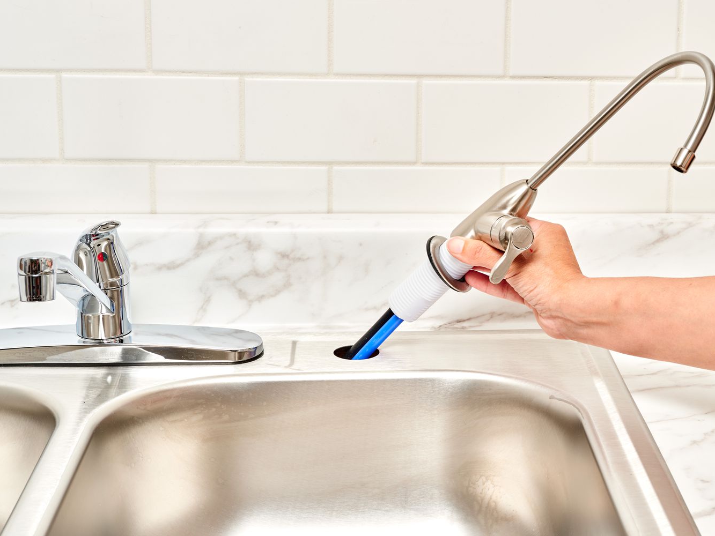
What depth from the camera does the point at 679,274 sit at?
2.42 ft

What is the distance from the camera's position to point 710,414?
0.55 meters

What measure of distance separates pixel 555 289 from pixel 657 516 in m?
0.20

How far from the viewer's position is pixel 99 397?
1.84ft

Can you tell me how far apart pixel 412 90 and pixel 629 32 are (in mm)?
256

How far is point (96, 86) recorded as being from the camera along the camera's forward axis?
0.73 meters

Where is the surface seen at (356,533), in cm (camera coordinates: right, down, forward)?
(0, 24, 58)

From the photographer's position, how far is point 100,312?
0.62 metres

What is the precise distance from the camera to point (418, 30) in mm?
727

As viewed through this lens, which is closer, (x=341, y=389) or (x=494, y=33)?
(x=341, y=389)

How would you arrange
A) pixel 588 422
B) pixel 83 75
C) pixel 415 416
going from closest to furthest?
pixel 588 422
pixel 415 416
pixel 83 75

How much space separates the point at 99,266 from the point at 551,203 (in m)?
0.50

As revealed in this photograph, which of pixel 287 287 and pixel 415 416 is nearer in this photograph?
pixel 415 416

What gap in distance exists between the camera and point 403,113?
74cm

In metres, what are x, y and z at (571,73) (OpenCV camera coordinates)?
(0.24, -0.22, 0.74)

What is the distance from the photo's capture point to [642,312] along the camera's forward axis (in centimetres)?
49

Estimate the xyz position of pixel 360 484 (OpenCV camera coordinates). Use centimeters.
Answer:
(0, 20, 60)

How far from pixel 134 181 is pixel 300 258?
212mm

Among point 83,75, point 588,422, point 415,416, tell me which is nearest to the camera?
point 588,422

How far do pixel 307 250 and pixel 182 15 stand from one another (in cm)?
29

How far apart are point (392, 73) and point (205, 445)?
0.44 meters

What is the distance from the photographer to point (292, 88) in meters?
0.73
